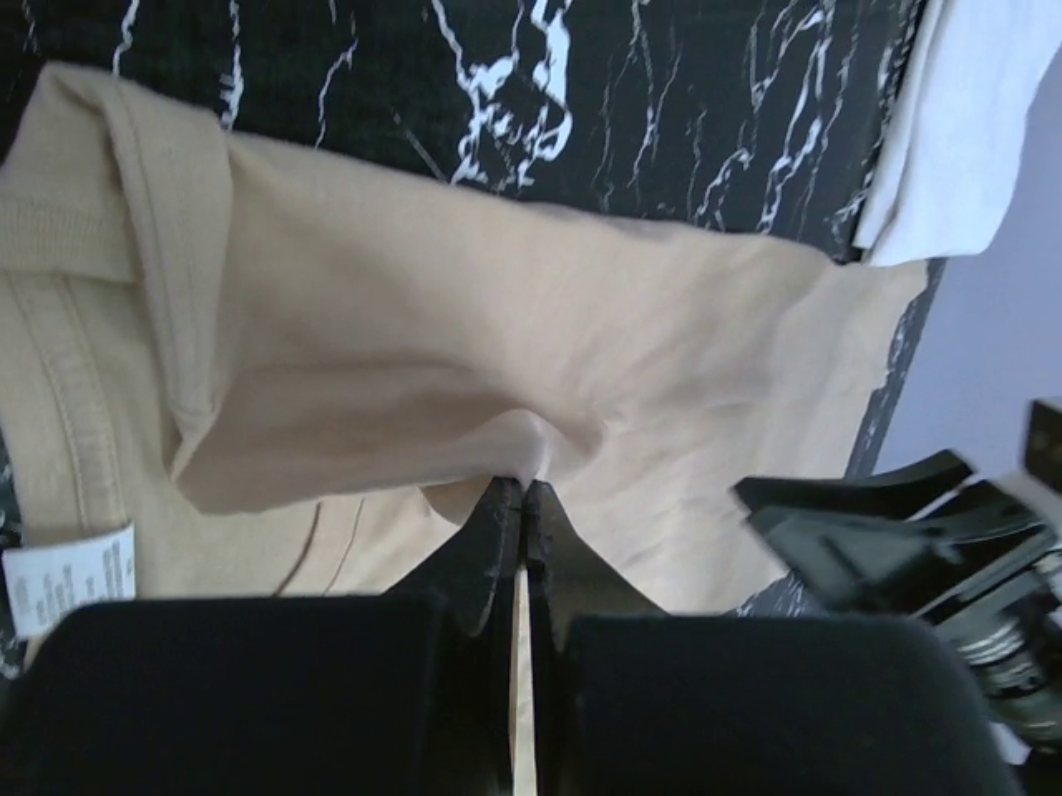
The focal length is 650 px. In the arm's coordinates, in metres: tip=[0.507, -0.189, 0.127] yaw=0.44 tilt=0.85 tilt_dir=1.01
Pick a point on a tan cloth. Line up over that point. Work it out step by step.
Tan cloth: pixel (289, 324)
Where the gripper would land: (313, 361)
Offset right in the image ~ -0.006 m
Offset up in the image ~ 0.015 m
Image right, in the arm's axes = (cos(yaw), sin(yaw)) = (cos(0.44), sin(0.44)) = (0.905, 0.426)
Image up, in the arm's axes = (-sin(yaw), cos(yaw)) = (-0.426, 0.905)
Move = offset right * image right + offset up * image up = -0.006 * (0.905, 0.426) + 0.015 * (-0.426, 0.905) = (-0.012, 0.011) m
Target = tip + move = (0.507, -0.189) + (-0.012, 0.011) = (0.495, -0.178) m
Distance to move = sqrt((-0.012)**2 + 0.011**2) = 0.016 m
Lined up before moving (within 0.02 m)? 0.016 < 0.02, so yes
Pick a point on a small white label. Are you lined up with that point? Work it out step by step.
Small white label: pixel (57, 579)
Where the gripper would land: (313, 361)
Offset right in the image ~ -0.085 m
Offset up in the image ~ -0.044 m
Image right, in the arm's axes = (cos(yaw), sin(yaw)) = (cos(0.44), sin(0.44)) = (0.905, 0.426)
Image up, in the arm's axes = (-sin(yaw), cos(yaw)) = (-0.426, 0.905)
Move = offset right * image right + offset up * image up = -0.085 * (0.905, 0.426) + (-0.044) * (-0.426, 0.905) = (-0.058, -0.076) m
Target = tip + move = (0.507, -0.189) + (-0.058, -0.076) = (0.449, -0.265) m
Distance to move = sqrt((-0.058)**2 + (-0.076)**2) = 0.096 m
Lined up (within 0.02 m)? 0.096 >= 0.02, so no
